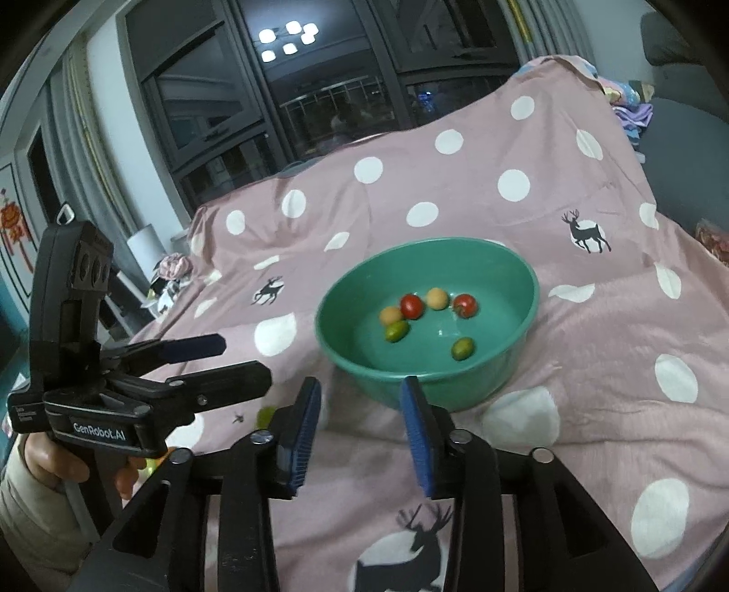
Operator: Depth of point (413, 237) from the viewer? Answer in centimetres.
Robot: 51.5 cm.
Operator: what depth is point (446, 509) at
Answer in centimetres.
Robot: 15.2 cm.
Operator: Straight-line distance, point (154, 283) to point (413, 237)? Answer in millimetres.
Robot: 869 mm.
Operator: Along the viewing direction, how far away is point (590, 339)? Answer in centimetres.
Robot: 21.9 cm.
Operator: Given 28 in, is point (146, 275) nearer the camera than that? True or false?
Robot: False.
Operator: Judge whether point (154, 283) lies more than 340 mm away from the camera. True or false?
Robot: True.
